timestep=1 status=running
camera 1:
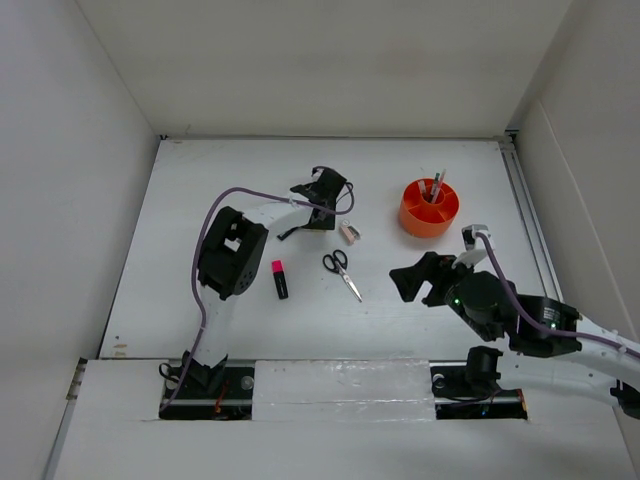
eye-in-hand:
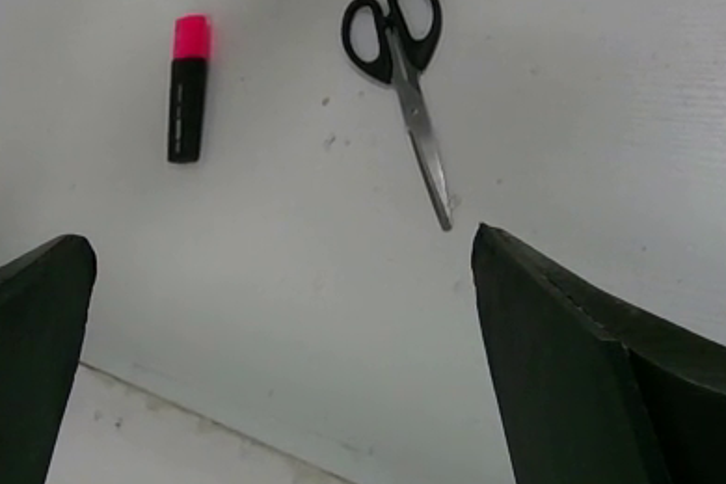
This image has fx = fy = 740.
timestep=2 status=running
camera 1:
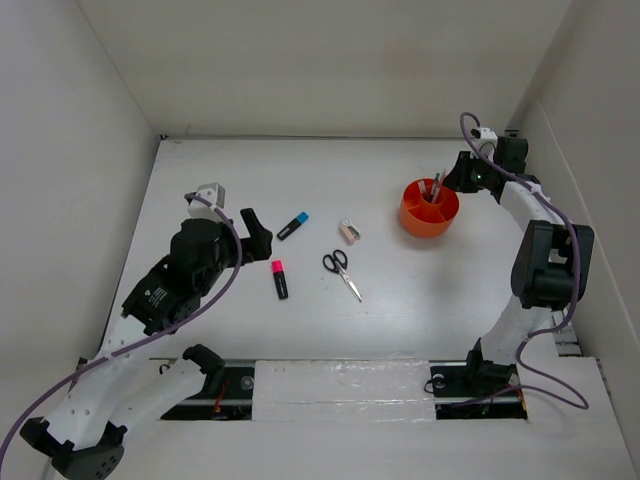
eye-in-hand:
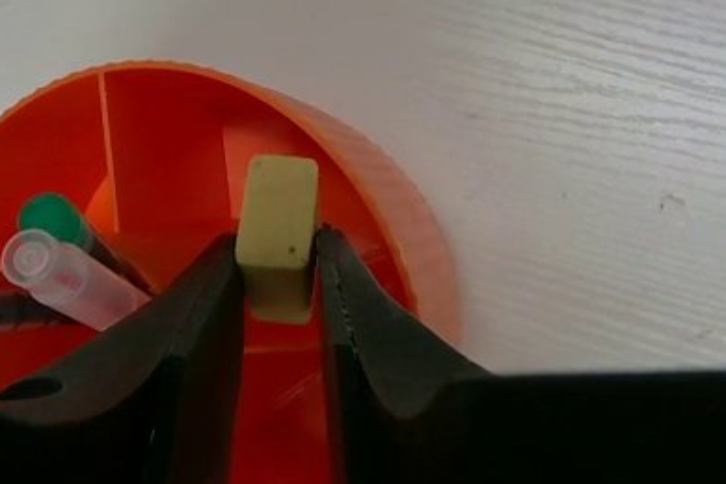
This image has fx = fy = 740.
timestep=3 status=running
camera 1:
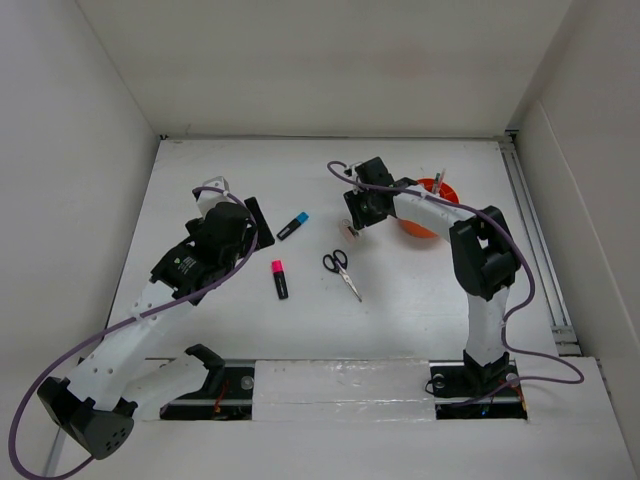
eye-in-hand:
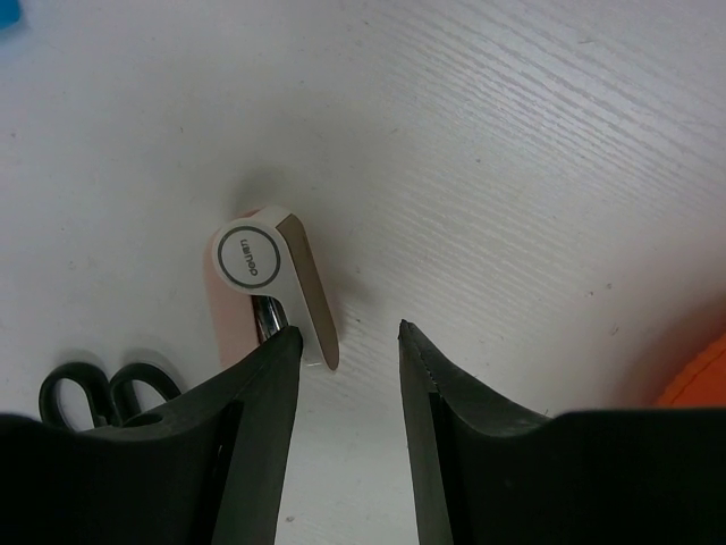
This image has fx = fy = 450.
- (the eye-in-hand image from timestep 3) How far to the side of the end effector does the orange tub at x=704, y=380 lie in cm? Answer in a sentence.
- The side-to-side move that centers the gripper on the orange tub at x=704, y=380 is 11.8 cm right.
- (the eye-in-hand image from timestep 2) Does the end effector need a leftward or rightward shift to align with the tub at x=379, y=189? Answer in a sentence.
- To center on the tub at x=379, y=189, the arm must translate right.
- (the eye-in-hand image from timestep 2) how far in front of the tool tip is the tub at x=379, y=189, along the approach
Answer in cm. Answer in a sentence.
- Along the tool axis, the tub at x=379, y=189 sits beyond the tool tip by 2.7 cm.
